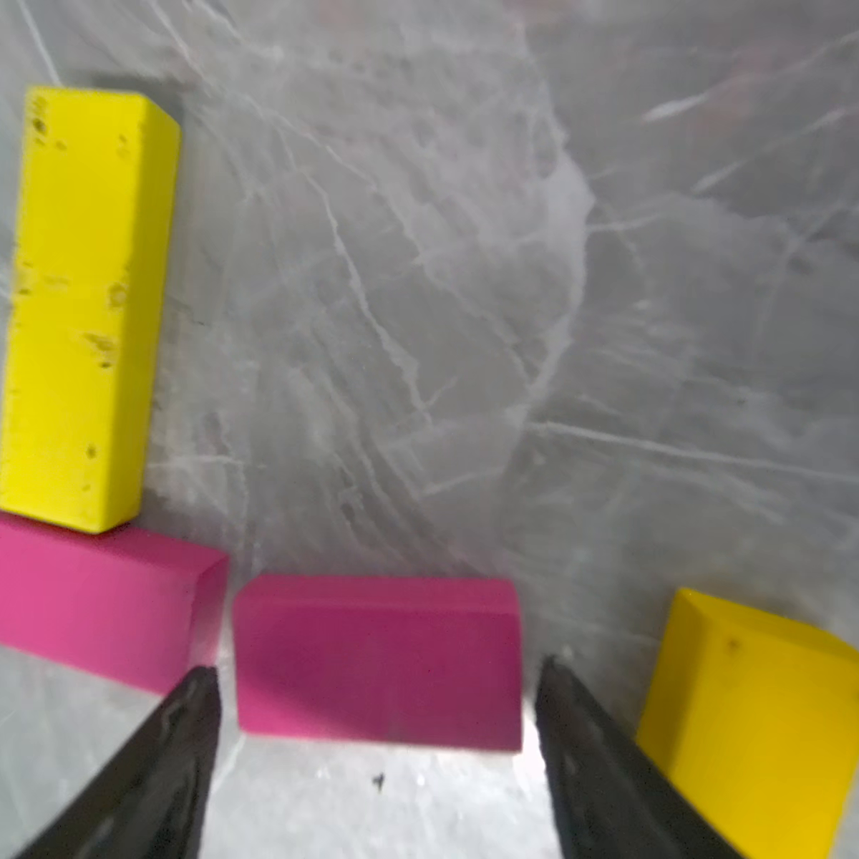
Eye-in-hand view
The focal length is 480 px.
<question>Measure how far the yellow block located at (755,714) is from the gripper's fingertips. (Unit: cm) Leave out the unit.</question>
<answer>7.1</answer>
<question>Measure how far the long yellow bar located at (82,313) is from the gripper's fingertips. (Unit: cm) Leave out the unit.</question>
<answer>9.6</answer>
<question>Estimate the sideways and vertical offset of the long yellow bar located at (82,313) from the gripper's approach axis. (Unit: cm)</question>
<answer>6.2 to the left and 6.0 up</answer>
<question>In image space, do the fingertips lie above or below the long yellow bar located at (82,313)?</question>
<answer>below</answer>
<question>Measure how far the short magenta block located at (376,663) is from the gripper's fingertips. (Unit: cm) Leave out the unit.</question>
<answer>0.7</answer>
